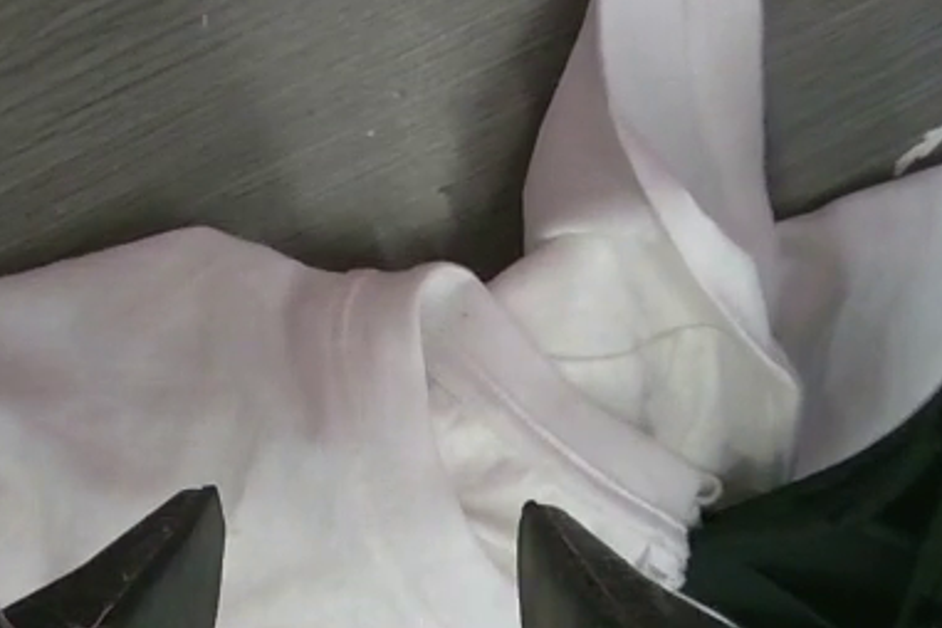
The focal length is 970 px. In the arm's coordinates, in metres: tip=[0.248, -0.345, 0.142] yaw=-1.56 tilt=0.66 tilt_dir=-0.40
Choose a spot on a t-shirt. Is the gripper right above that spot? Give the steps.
T-shirt: pixel (330, 451)
Going straight down, the gripper lands at: (264, 377)
Offset right in the picture: about 0.013 m
Offset up in the picture: about -0.014 m
Picture right, in the arm's axes = (cos(yaw), sin(yaw)) = (cos(-1.56), sin(-1.56)) = (0.011, -1.000)
Picture up, in the arm's axes = (-sin(yaw), cos(yaw)) = (1.000, 0.011)
Move = offset right * picture right + offset up * picture up = 0.013 * (0.011, -1.000) + (-0.014) * (1.000, 0.011) = (-0.014, -0.013) m
Target = tip + move = (0.248, -0.345) + (-0.014, -0.013) = (0.234, -0.358) m
Distance to move = sqrt((-0.014)^2 + (-0.013)^2) = 0.019 m
Lined up (within 0.02 m)? 0.019 < 0.02, so yes
